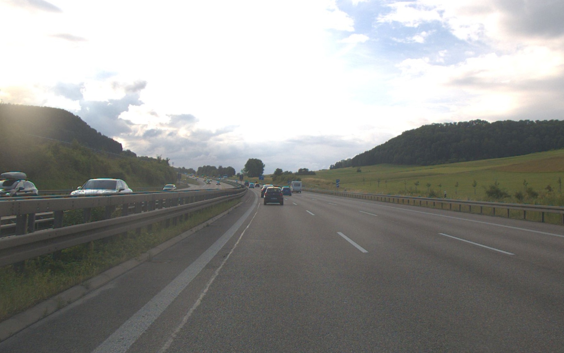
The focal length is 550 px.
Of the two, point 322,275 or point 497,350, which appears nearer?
point 497,350

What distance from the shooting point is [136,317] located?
21.1 ft

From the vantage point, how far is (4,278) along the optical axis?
6960 mm

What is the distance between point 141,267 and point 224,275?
1.84 meters

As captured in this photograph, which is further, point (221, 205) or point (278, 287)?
point (221, 205)

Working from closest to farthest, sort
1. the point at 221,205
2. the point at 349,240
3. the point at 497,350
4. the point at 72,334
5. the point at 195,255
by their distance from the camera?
the point at 497,350
the point at 72,334
the point at 195,255
the point at 349,240
the point at 221,205

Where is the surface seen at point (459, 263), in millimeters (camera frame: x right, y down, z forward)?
(3662, 1707, 11336)

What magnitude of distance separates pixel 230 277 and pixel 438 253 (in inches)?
233

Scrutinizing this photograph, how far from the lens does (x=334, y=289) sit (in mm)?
8242

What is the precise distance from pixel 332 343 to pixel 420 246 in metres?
9.70

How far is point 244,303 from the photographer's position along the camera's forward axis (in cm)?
723

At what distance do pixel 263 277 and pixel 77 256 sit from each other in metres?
3.29

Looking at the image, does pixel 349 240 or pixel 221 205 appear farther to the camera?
pixel 221 205

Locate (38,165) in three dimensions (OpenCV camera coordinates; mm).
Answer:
(-27177, -1187, 62538)

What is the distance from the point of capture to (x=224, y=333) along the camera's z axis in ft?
18.8

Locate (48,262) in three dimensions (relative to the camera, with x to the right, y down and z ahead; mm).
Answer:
(-3735, 1315, 8962)

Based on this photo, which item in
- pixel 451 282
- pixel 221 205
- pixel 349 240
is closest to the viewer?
pixel 451 282

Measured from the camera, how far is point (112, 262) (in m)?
9.63

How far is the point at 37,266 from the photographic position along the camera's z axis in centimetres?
866

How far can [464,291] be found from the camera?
8170 mm

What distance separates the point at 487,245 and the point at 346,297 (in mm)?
8375

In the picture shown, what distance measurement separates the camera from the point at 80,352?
5006 millimetres

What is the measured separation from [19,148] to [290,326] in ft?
212
